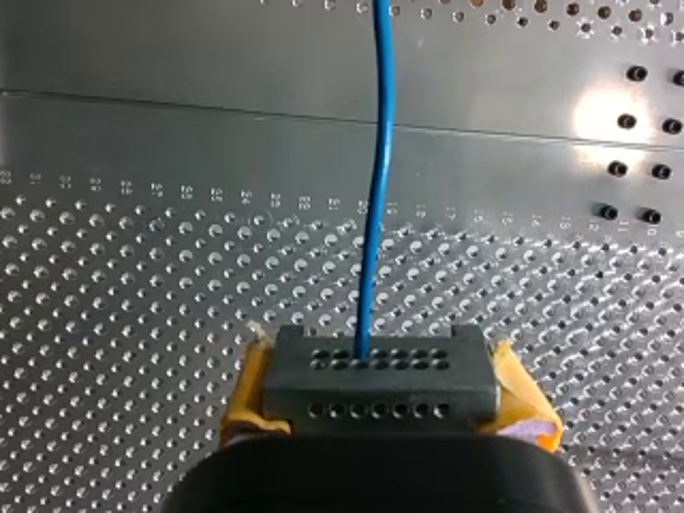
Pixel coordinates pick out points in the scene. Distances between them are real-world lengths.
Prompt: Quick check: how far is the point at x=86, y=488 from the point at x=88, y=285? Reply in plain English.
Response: 170 millimeters or so.

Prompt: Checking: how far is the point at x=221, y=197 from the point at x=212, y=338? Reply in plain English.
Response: Looks like 106 millimeters.

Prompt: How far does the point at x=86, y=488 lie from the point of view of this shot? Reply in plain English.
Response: About 511 millimeters.

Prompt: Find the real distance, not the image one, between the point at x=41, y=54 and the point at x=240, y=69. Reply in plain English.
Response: roughly 125 millimeters

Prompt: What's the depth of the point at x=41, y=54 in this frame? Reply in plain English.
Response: Maybe 421 millimeters.

